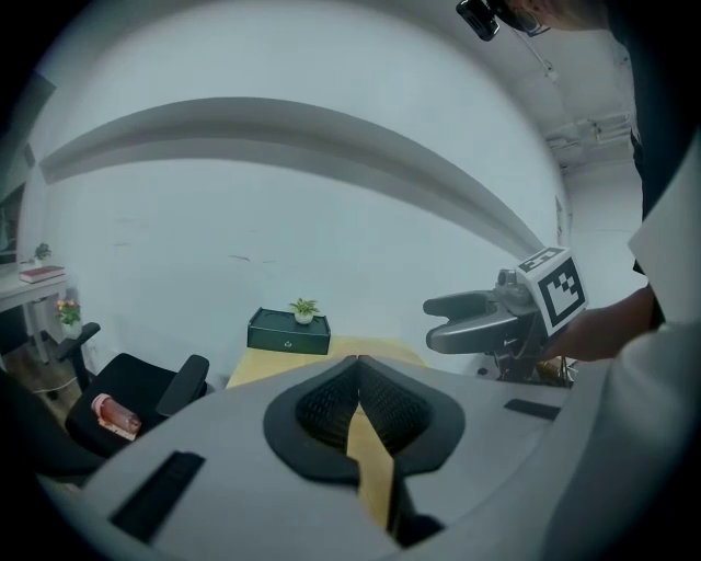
Does this frame include the green box? Answer yes or no. Yes
